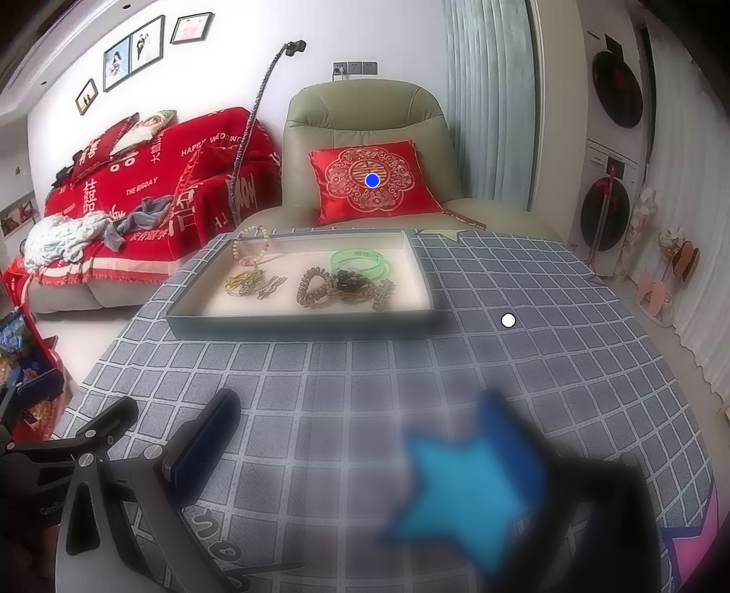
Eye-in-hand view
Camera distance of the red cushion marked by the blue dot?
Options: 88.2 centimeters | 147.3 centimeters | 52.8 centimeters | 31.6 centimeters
88.2 centimeters
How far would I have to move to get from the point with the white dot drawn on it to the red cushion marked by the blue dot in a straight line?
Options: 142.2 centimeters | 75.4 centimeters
75.4 centimeters
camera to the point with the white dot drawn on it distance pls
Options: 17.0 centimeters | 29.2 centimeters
29.2 centimeters
